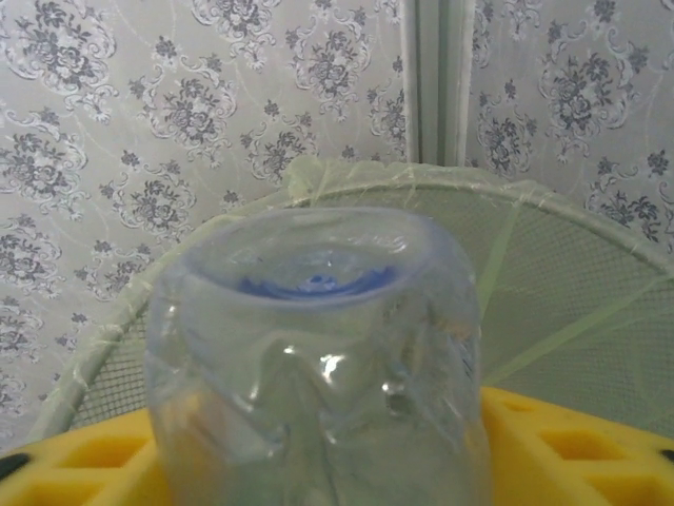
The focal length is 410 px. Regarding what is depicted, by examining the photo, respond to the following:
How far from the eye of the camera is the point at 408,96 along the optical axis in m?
0.37

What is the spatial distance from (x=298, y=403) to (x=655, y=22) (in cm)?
24.6

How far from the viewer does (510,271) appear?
22.8 centimetres

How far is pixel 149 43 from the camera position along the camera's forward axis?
0.27m

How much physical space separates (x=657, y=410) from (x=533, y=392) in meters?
0.09

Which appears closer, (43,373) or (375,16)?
(375,16)

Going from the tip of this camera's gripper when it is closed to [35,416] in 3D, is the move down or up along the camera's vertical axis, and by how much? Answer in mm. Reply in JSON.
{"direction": "down", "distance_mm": 142}

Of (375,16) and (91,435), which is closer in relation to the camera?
(91,435)

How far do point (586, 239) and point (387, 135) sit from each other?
0.788ft

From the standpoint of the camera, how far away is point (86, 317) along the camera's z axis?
15.29 inches

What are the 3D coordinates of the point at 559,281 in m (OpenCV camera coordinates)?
(0.113, 0.014, 0.208)

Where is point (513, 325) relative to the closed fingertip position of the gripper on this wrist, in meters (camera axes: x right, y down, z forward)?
(0.106, 0.009, 0.158)

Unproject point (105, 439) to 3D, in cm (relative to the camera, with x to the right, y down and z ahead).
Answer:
(-4.0, 3.2, 7.1)

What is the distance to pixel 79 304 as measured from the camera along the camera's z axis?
37.5cm

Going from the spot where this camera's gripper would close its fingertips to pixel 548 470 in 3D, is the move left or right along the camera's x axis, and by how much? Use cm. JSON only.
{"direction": "right", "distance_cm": 2.9}

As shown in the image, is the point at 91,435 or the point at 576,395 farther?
the point at 576,395

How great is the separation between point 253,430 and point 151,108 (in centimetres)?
29.6

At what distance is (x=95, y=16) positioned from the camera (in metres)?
0.25

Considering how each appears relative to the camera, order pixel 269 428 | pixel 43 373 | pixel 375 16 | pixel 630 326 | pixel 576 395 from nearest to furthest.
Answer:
pixel 269 428 → pixel 630 326 → pixel 576 395 → pixel 375 16 → pixel 43 373

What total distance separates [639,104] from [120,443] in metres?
0.27

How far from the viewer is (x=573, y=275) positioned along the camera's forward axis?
199 millimetres

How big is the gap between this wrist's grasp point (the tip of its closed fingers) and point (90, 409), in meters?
0.13

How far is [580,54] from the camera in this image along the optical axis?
0.778 ft

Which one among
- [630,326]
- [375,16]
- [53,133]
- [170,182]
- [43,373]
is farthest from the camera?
[43,373]

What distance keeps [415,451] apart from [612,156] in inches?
9.97

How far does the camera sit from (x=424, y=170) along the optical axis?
8.89 inches

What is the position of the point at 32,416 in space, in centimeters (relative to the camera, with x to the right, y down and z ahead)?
(-33.1, 17.7, 44.0)
